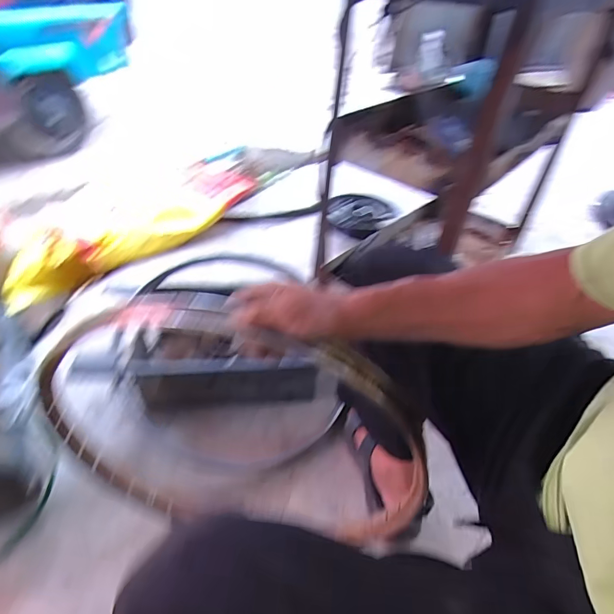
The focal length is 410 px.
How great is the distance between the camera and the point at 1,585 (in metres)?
0.693

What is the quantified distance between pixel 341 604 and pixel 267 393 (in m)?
0.632

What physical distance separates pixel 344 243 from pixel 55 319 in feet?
3.112

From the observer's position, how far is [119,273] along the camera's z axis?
4.368ft

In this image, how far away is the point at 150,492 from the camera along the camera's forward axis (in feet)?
2.372

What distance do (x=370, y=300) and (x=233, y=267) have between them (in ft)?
2.183

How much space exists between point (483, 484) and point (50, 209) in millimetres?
1993

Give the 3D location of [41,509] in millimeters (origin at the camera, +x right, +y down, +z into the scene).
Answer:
(-490, 374, 758)

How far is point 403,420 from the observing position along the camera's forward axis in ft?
1.433

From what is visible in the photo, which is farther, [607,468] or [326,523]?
[326,523]

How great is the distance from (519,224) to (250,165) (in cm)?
139.1

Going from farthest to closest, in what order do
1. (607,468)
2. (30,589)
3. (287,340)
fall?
(30,589), (287,340), (607,468)

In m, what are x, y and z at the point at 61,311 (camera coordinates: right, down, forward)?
(-0.721, 0.013, 1.205)

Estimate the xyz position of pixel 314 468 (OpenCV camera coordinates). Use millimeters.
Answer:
(15, 321, 818)

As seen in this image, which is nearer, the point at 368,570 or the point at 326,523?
the point at 368,570

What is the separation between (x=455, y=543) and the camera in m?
0.763

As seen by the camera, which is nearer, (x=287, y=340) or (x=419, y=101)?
(x=287, y=340)

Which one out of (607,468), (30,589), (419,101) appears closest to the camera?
(607,468)

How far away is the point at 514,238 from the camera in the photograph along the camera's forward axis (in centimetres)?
140.7

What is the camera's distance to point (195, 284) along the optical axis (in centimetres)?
100.9

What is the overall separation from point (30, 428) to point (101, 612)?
32.1 cm

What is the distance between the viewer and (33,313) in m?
1.223

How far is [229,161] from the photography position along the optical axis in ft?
8.045
